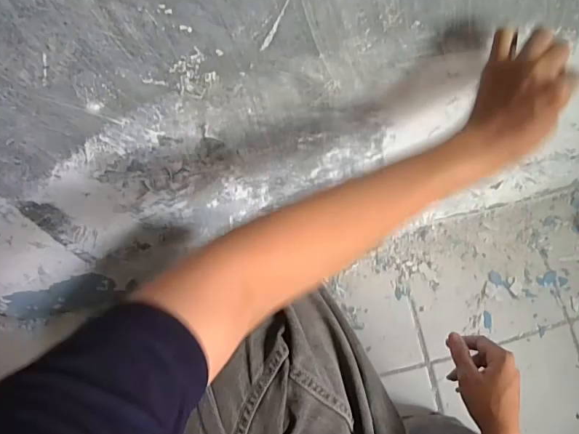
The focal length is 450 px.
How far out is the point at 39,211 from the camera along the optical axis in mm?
451

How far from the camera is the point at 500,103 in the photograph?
0.31m

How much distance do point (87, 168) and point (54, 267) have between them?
0.23 meters

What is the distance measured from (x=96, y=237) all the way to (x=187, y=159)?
7.02 inches

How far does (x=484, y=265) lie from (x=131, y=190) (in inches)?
18.06

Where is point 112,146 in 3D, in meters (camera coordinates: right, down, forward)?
(-0.163, -0.067, 0.389)

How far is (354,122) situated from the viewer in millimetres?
420

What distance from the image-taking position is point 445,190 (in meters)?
0.30

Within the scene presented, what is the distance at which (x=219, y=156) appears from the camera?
432mm

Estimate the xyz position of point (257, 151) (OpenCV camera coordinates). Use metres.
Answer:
(-0.032, -0.064, 0.436)

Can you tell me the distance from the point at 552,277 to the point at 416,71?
36.8cm

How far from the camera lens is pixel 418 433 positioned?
411mm

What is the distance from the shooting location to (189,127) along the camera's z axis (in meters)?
0.39

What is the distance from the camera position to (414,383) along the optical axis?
51.7cm

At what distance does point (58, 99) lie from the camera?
32.7 centimetres

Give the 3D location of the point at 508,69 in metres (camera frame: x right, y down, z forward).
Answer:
(0.165, -0.114, 0.300)

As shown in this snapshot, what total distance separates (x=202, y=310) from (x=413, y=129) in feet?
0.99

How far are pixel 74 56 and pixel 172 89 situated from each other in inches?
3.40
